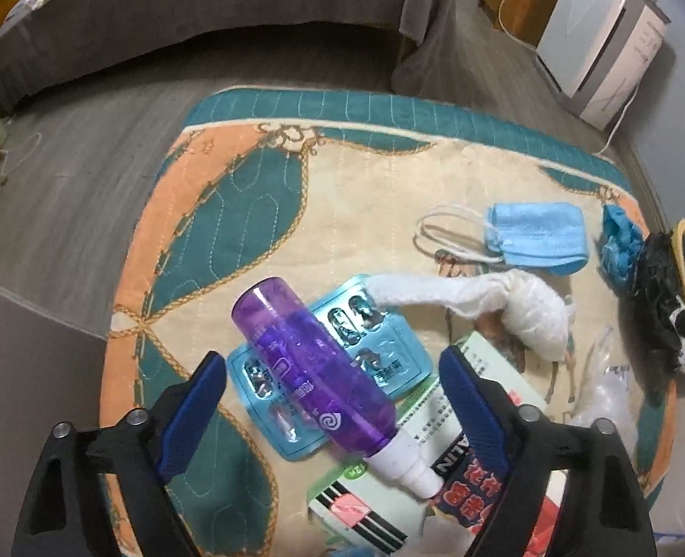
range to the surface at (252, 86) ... 22.7 in.
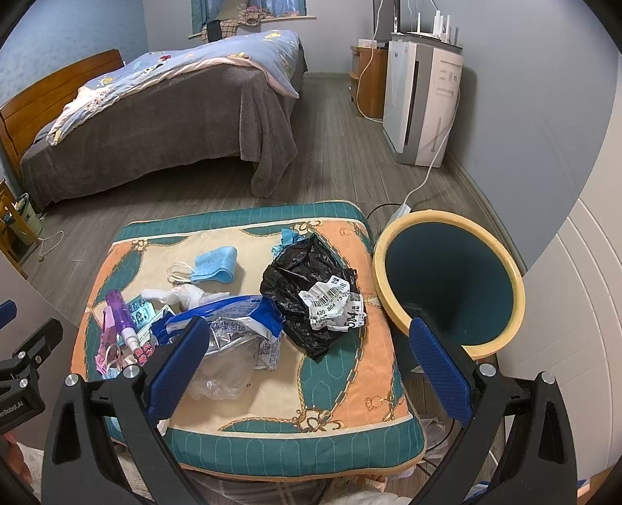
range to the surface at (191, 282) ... 13.9 in.
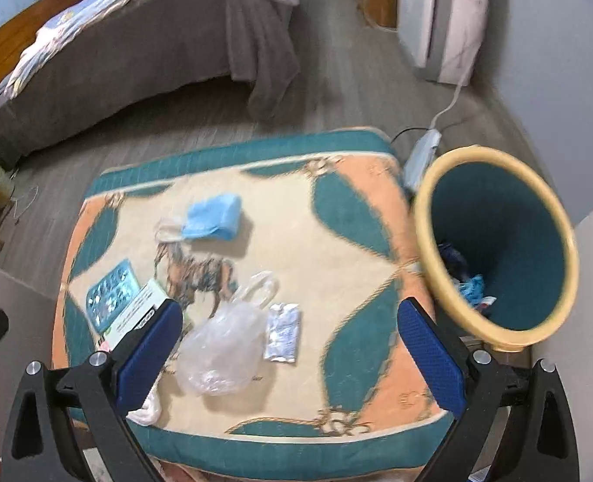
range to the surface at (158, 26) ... 19.4 in.
